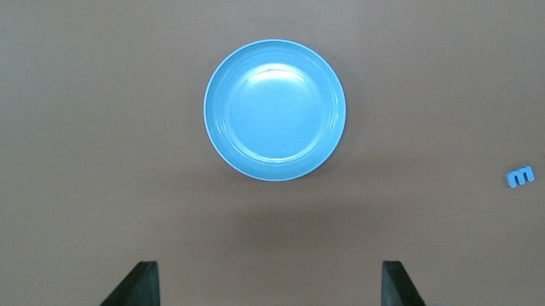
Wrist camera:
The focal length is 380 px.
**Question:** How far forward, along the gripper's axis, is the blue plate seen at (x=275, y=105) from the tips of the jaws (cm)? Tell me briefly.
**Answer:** 38.7 centimeters ahead.

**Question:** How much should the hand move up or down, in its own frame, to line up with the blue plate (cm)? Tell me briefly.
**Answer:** About 5.9 centimeters up.

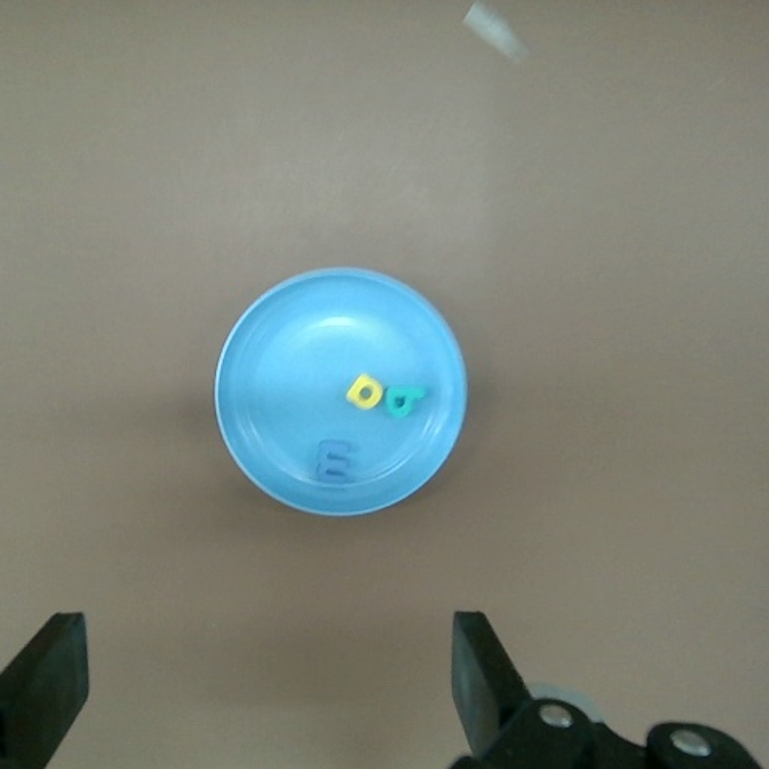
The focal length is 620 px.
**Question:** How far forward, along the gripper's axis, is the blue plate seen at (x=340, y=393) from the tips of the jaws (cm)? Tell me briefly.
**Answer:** 34.9 centimeters ahead.

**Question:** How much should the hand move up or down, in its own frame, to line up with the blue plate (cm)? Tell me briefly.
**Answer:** About 3.0 centimeters up.

